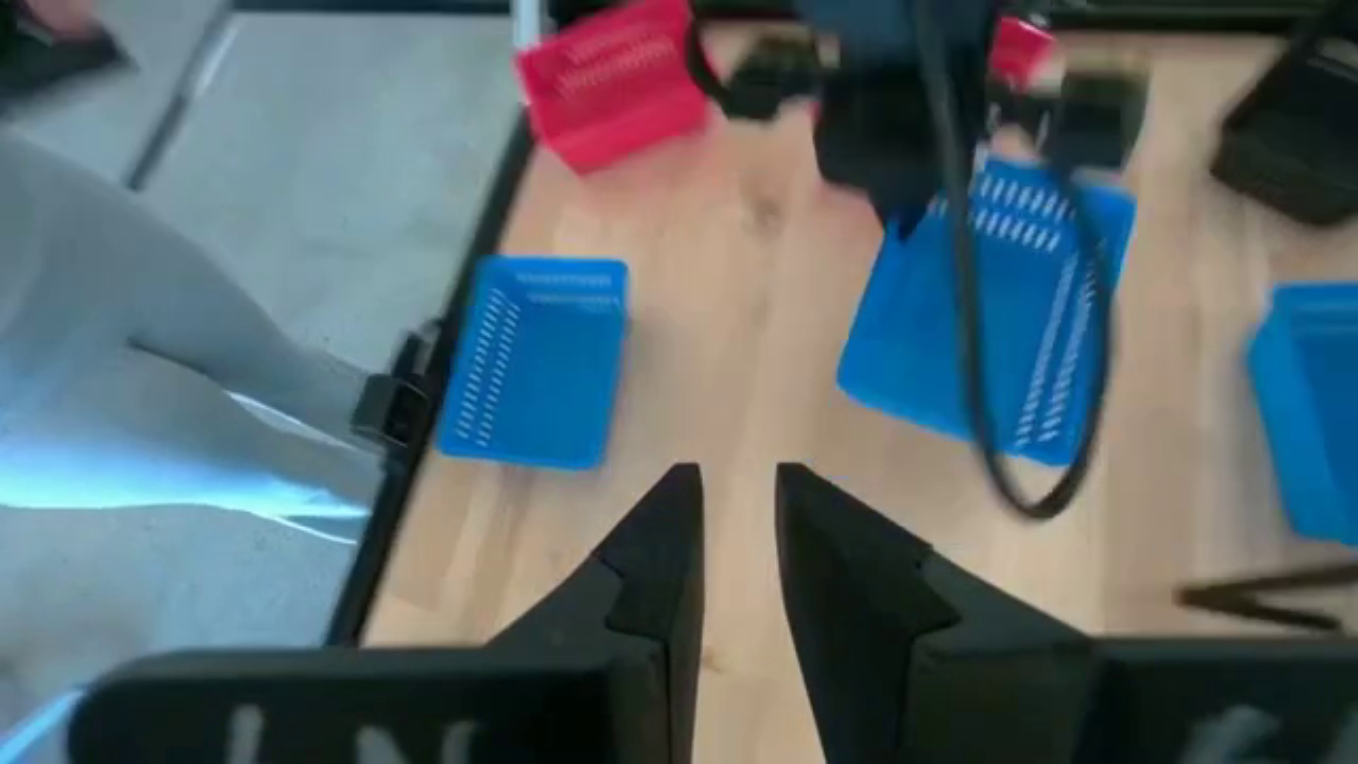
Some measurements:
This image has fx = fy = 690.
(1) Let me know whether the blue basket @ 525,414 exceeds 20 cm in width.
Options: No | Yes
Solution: No
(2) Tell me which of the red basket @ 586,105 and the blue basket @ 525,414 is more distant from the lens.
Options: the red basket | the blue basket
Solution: the red basket
